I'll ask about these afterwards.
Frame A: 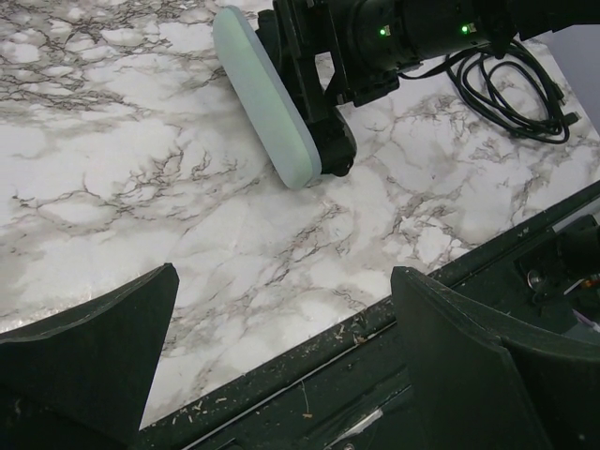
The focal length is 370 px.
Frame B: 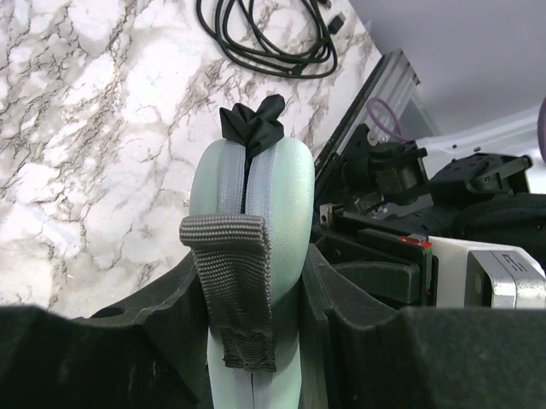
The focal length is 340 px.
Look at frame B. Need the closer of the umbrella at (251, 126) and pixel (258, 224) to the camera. Pixel (258, 224)
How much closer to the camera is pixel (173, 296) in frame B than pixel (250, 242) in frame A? 11.3 in
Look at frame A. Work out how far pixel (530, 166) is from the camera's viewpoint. 22.2 in
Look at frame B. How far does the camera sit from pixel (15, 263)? 12.5 in
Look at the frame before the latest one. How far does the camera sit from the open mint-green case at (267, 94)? 12.7 in
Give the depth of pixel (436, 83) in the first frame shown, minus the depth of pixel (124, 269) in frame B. 6.6 in
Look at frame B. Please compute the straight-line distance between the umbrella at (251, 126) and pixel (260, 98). 15.7 in
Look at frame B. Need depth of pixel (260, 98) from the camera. 19.2 in
